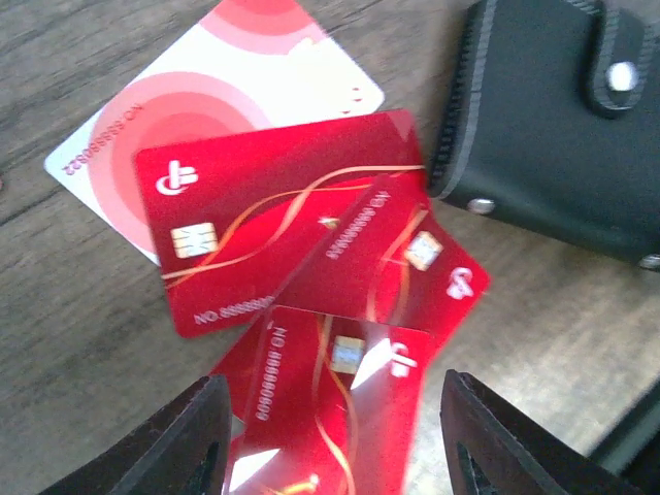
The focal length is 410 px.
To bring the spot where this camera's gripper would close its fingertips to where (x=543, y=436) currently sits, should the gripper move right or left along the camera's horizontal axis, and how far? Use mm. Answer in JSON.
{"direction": "right", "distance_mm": 32}

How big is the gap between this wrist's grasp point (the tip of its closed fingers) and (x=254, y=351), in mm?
34

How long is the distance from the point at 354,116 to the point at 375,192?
0.025 meters

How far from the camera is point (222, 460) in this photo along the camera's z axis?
89 mm

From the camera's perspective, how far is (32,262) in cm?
10.4

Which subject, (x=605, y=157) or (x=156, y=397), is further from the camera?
(x=605, y=157)

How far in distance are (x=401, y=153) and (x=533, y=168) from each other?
0.135ft

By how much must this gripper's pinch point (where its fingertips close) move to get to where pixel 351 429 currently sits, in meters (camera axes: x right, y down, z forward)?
(0.005, 0.021, 0.030)

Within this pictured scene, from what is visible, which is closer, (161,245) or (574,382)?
(161,245)

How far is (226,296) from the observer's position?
0.380ft

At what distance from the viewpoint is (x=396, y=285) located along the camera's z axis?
0.130 meters

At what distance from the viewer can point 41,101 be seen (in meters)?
0.106

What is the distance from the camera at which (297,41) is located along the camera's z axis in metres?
0.123

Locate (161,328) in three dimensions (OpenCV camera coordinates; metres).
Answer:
(-0.048, 0.022, 0.112)

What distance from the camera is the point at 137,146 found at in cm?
11.1

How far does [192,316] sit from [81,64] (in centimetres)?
7.5

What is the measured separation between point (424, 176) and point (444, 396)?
70 mm

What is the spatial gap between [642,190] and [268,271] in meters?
0.128

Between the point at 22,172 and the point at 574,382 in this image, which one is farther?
the point at 574,382

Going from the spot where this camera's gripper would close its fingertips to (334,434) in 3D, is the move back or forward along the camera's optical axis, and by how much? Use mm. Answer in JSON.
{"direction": "forward", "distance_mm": 29}

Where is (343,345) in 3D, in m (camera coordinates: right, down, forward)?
(0.003, 0.029, 0.125)

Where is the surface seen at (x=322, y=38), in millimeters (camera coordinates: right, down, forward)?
(-4, -66, 125)

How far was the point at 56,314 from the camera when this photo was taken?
0.347ft

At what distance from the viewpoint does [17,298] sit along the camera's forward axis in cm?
10.3

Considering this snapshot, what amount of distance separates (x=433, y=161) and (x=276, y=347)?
77 mm
